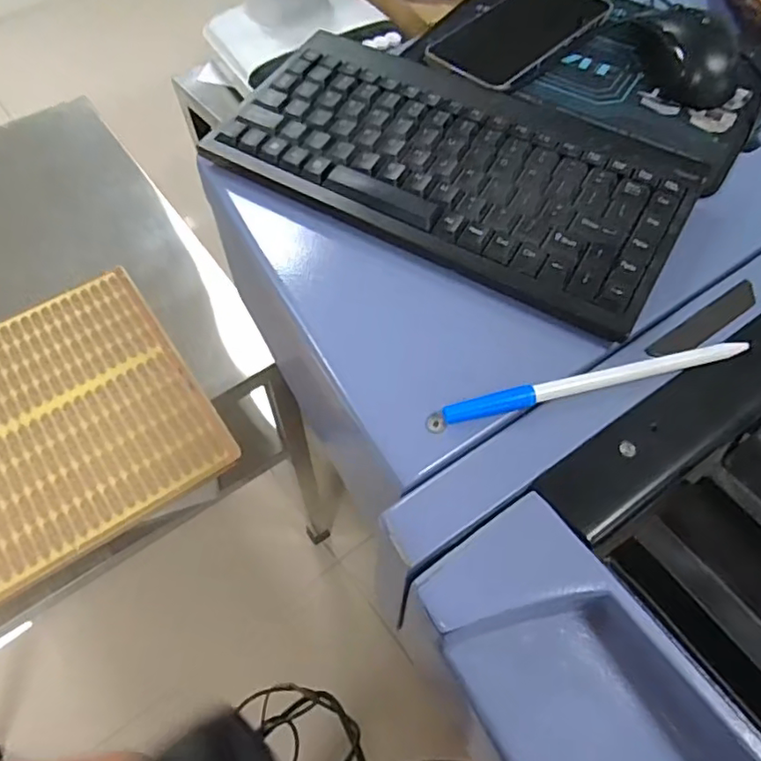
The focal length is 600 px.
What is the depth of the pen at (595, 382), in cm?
31.4
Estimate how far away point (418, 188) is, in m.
0.373
